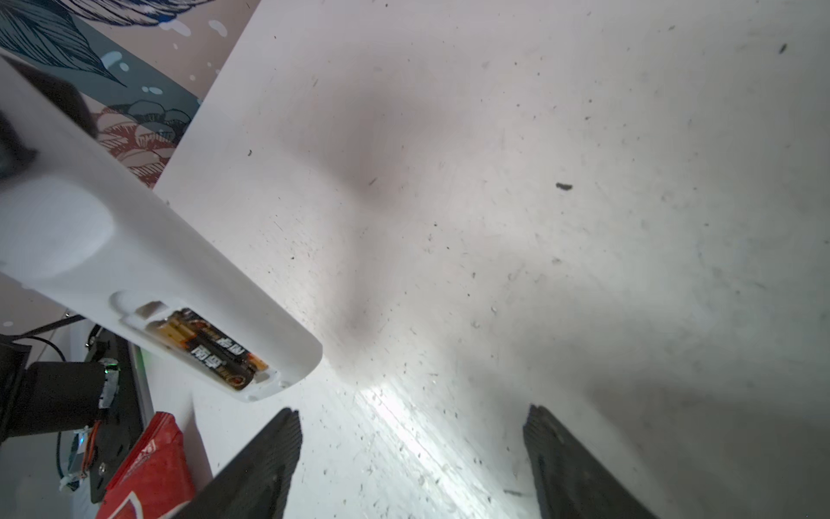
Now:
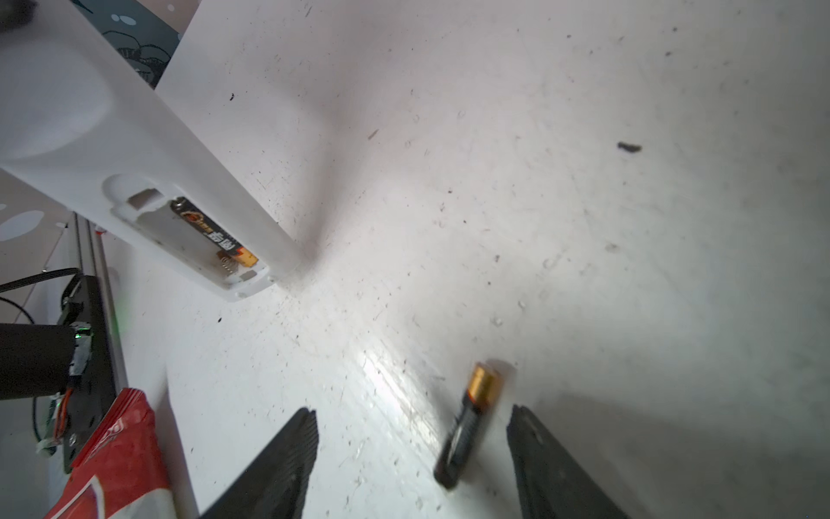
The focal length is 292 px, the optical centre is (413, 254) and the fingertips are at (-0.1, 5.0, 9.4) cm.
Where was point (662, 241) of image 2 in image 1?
[591, 253]
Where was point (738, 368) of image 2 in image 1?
[646, 342]
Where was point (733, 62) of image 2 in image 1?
[629, 124]
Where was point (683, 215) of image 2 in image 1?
[604, 234]
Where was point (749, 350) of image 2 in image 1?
[651, 328]
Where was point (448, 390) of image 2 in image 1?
[441, 383]
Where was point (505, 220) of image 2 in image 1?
[478, 245]
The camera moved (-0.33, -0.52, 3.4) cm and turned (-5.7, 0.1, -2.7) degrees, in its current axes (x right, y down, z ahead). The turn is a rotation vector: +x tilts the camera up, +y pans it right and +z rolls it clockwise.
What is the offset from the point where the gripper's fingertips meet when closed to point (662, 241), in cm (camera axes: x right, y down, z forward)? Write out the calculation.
Match in image 1: (591, 253)
Lens distortion: small
With the camera's turn undone = (591, 253) rotated by (5.7, -0.1, 2.7) degrees = (592, 232)
Disparity in x = 592 - 662 = -70 px
Pixels from centre = 592 - 413 = 179 px
Depth = (focal length * move right - pixels from centre * move ahead) / disparity = (292 * (-0.33) - 179 * 3.4) / (-70) = (-96.36 - 608.6) / (-70) = -704.96 / (-70) = 10.1 cm
Right of the camera = (x - centre x) * depth / focal length = (662 - 413) * 10.1 / 292 = 8.6 cm
Down from the camera = (y - centre y) * depth / focal length = (241 - 254) * 10.1 / 292 = -0.4 cm
From the fingertips = (right, down, depth) - fingertips = (8.6, -0.4, 10.1) - (-0.1, 5.0, 9.4) = (8.7, -5.4, 0.7) cm
If I closed now, would that point be between the fingertips? no
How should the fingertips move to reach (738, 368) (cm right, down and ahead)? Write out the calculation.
Match in image 1: (646, 342)
Lens distortion: small
With the camera's turn undone = (646, 342) rotated by (5.7, -0.1, 2.7) degrees = (635, 321)
Disparity in x = 635 - 738 = -103 px
Pixels from centre = 635 - 413 = 222 px
Depth = (focal length * move right - pixels from centre * move ahead) / disparity = (292 * (-0.33) - 222 * 3.4) / (-103) = (-96.36 - 754.8) / (-103) = -851.16 / (-103) = 8.3 cm
Right of the camera ~ 9.2 cm
Down from the camera ~ 3.0 cm
From the fingertips = (right, down, depth) - fingertips = (9.2, 3.0, 8.3) - (-0.1, 5.0, 9.4) = (9.3, -2.0, -1.1) cm
If I closed now, would that point be between the fingertips? no
